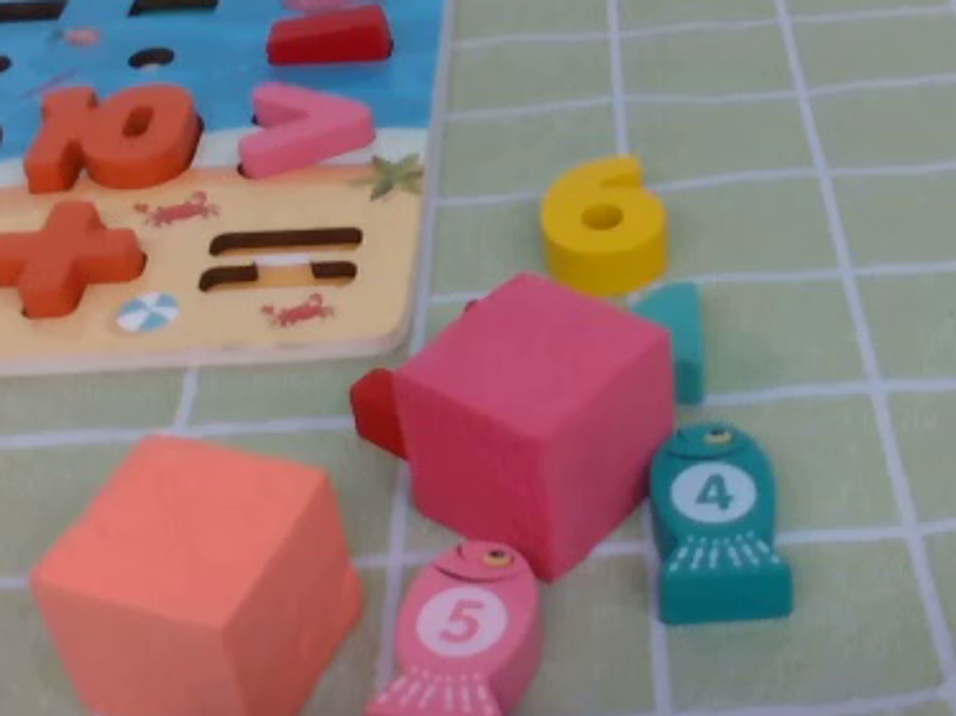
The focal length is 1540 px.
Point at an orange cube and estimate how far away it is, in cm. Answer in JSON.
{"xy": [200, 591], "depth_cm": 24.3}
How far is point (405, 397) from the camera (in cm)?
27.9
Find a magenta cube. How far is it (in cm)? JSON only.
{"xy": [535, 415], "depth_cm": 26.6}
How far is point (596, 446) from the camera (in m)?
0.278
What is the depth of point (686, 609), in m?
0.275
